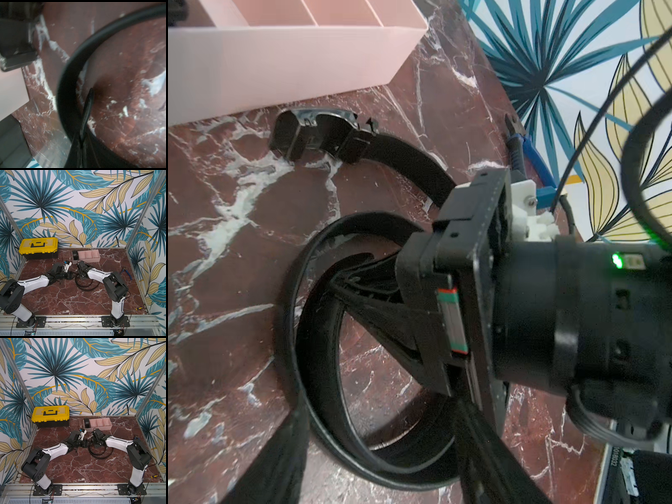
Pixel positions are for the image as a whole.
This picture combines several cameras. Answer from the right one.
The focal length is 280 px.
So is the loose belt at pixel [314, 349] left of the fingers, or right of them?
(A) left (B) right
(A) left
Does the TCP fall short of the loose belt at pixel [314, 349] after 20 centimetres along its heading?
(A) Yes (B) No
(B) No
